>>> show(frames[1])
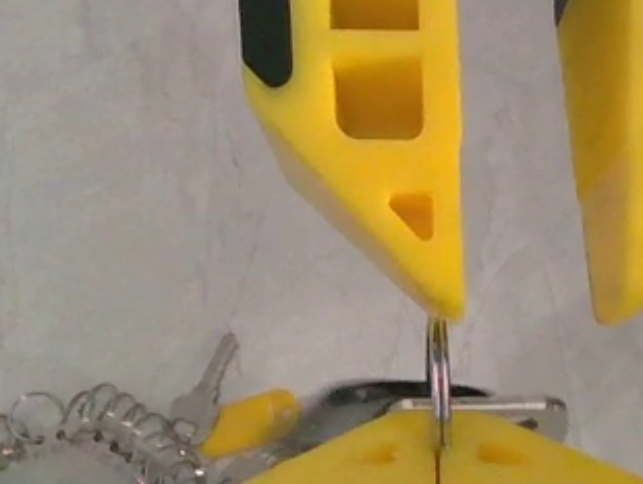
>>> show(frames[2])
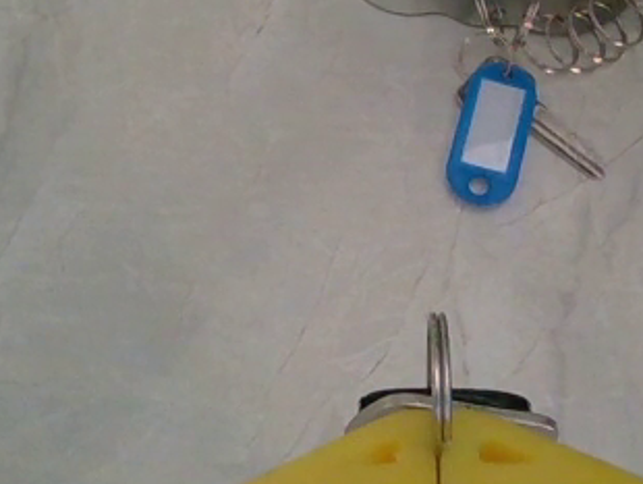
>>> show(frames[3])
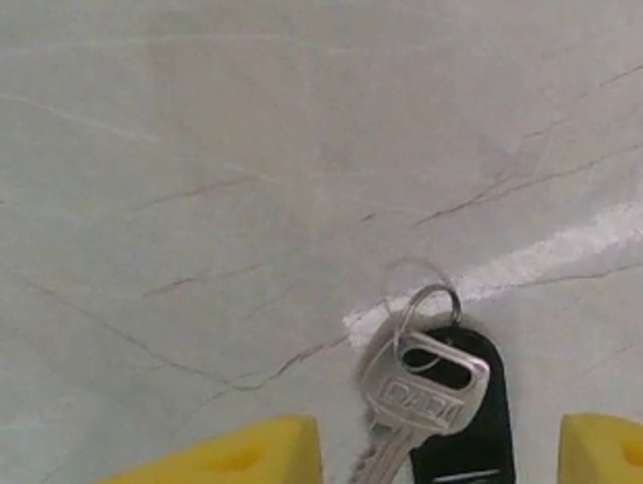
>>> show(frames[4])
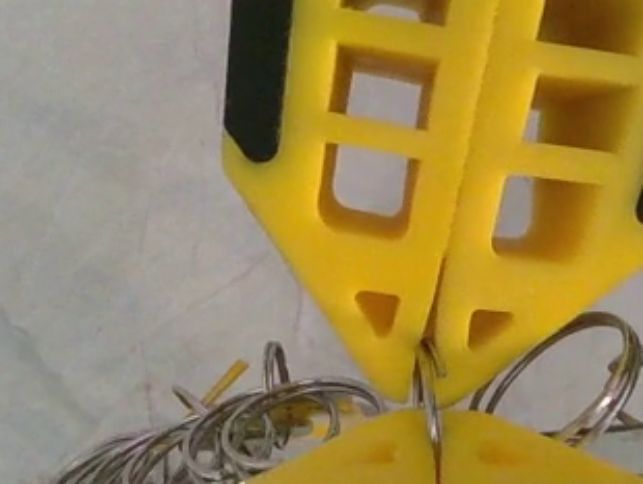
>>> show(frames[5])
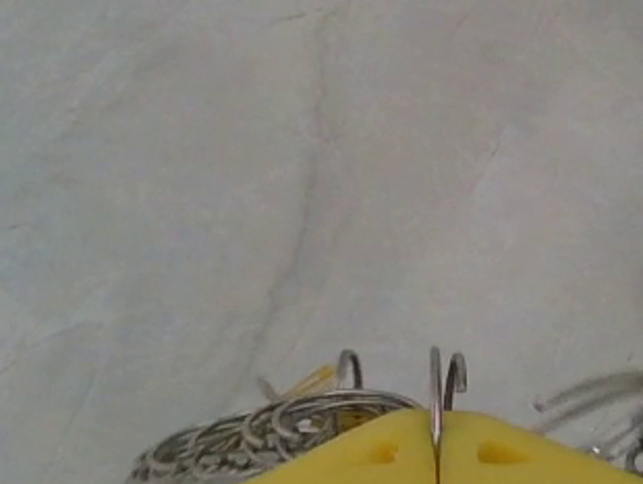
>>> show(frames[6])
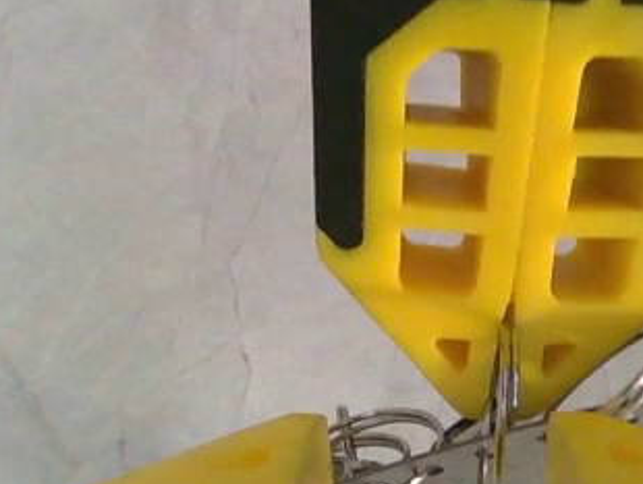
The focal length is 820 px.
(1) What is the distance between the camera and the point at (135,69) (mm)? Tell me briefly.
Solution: Depth: 435 millimetres.
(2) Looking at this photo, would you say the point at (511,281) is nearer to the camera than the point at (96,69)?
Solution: yes
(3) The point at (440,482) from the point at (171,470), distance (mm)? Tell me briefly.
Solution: Looks like 46 millimetres.
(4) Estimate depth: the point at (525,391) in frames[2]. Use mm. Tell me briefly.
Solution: Somewhere near 227 millimetres.
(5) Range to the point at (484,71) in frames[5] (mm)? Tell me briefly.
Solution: Around 348 millimetres.
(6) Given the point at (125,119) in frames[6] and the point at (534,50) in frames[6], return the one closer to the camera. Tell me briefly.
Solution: That's the point at (534,50) in frames[6].
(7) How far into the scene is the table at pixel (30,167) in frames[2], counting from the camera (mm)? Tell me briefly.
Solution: Somewhere near 258 millimetres.
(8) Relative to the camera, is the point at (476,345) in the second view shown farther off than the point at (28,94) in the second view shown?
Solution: no
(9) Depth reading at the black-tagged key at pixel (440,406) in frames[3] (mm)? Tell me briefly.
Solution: Looks like 171 millimetres.
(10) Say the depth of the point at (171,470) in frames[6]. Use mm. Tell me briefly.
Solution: Its depth is about 82 millimetres.
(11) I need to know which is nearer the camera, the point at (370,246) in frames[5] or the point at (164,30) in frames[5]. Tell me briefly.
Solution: The nearer one is the point at (370,246) in frames[5].
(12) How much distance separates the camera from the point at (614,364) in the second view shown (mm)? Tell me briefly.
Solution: Roughly 227 millimetres.
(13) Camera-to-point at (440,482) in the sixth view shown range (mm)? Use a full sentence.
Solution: The camera is 114 millimetres from the point at (440,482) in the sixth view shown.
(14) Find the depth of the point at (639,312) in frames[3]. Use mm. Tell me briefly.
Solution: Depth: 170 millimetres.
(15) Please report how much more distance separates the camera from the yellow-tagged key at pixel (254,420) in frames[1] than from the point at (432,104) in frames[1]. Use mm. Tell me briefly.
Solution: Roughly 288 millimetres.
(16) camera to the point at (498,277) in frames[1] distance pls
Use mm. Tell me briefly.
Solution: Roughly 388 millimetres.
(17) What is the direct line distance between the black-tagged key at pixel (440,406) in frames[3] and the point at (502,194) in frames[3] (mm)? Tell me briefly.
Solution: Close to 46 millimetres.
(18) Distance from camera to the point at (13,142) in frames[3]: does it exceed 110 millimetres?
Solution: yes
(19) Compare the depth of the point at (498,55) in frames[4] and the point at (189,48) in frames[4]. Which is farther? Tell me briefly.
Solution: Probably the point at (189,48) in frames[4].
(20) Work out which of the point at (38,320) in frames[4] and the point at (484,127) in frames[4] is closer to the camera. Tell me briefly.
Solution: The point at (484,127) in frames[4] is nearer the lens.
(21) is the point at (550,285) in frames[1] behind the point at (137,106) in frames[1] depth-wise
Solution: no
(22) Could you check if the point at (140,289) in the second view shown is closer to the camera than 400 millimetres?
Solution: yes
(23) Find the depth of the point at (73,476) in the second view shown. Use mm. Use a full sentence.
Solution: The point at (73,476) in the second view shown sits about 231 millimetres away.
